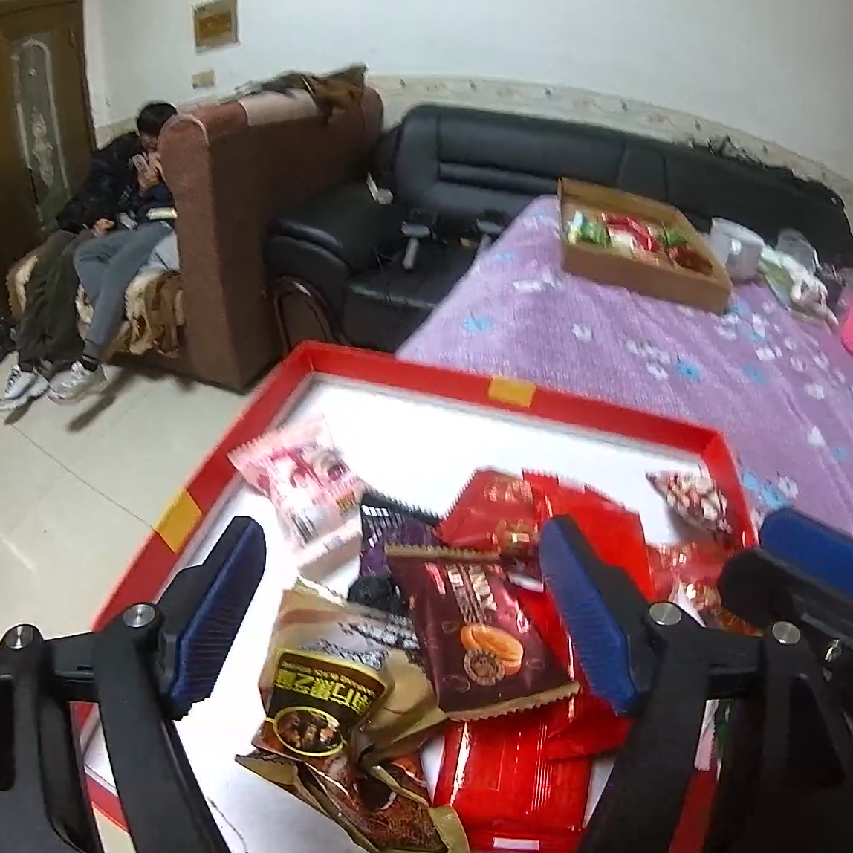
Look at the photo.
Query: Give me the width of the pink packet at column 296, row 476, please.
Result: Best guess: 37mm.
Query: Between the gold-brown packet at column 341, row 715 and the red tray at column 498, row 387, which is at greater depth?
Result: It's the red tray.
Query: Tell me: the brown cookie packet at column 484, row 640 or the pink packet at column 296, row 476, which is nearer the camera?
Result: The brown cookie packet is nearer the lens.
